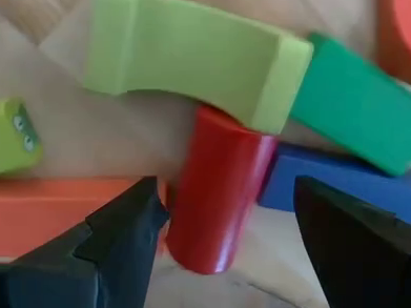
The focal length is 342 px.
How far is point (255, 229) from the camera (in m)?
0.159
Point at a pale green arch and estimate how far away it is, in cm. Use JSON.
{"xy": [189, 52], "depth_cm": 10.0}
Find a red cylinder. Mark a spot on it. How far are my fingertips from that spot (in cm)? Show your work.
Where the fingertips would meet: pixel (233, 192), depth ≈ 10.9 cm
Red cylinder: pixel (219, 187), depth ≈ 11.6 cm
Ahead = object depth − fingertip depth = 11.6 − 10.9 = 0.7 cm
Right of the fingertips ≈ -0.4 cm
Down from the fingertips ≈ 0.0 cm
Distance = √(ahead² + right² + down²) = √(0.7² + (-0.4)² + 0.0²) = 0.8 cm
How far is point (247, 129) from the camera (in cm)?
10.6
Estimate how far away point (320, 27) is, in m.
0.120
